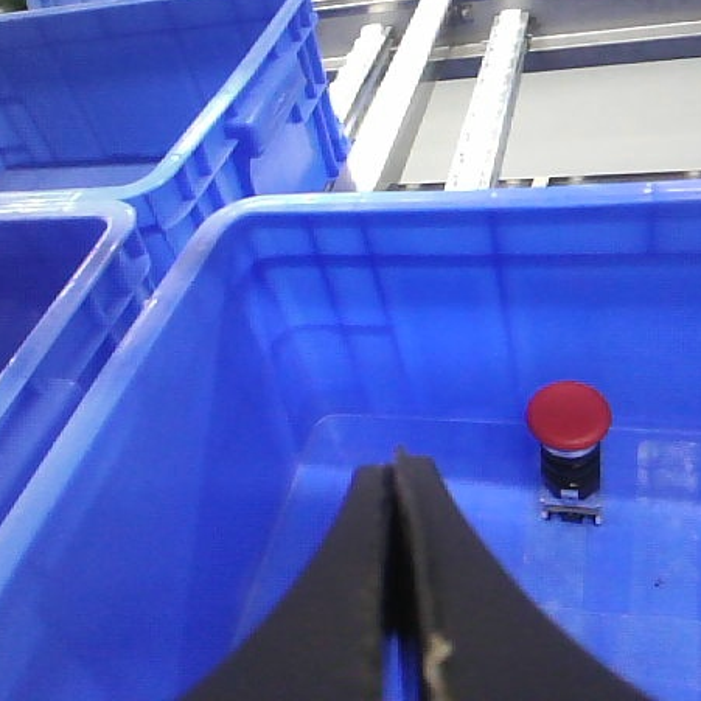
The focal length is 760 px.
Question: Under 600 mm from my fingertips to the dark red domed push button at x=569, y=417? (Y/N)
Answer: Y

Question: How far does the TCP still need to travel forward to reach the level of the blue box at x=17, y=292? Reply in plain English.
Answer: Along the gripper's pointing direction, the blue box at x=17, y=292 lies ahead of the fingertips by 35.3 cm.

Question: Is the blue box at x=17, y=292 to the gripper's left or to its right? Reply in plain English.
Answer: Relative to the end effector, the blue box at x=17, y=292 falls on the left.

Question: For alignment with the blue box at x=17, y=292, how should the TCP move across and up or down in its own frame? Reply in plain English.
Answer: Aligning the claw with the blue box at x=17, y=292 in gripper coordinates takes 23.1 cm to the left and 8.7 cm down.

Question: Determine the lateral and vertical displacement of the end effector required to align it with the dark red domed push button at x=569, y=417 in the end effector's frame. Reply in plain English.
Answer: To center the dark red domed push button at x=569, y=417 on the tool axis, the gripper moves 8.3 cm to the right and 10.1 cm down.

